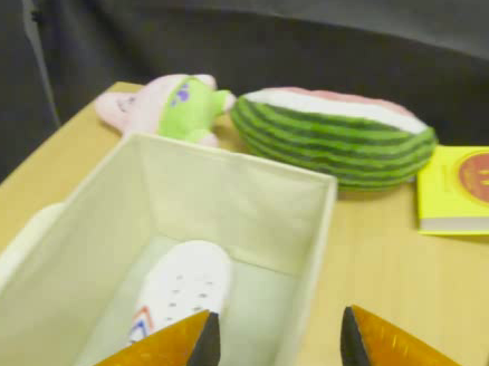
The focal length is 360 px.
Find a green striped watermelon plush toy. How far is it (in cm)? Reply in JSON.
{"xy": [356, 138], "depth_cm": 43.0}
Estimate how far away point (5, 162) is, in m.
0.732
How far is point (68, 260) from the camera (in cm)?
23.9
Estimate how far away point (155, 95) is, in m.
0.475
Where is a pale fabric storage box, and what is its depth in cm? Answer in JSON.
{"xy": [172, 191], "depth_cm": 32.8}
